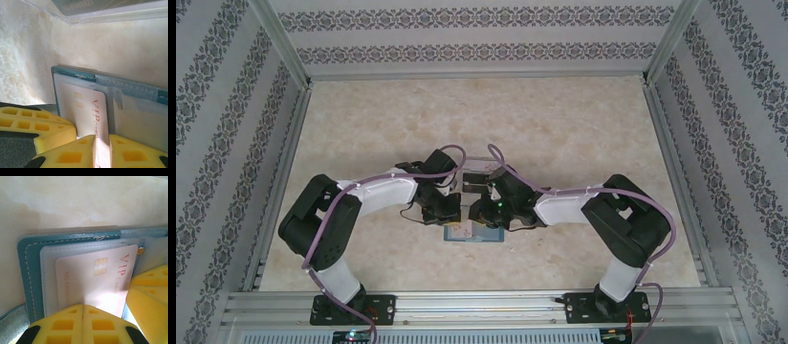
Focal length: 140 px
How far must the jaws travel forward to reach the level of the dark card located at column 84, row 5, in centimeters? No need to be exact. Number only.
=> 2
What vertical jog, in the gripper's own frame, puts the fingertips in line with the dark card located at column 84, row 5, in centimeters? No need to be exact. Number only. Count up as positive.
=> 8
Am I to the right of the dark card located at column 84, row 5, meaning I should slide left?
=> Yes
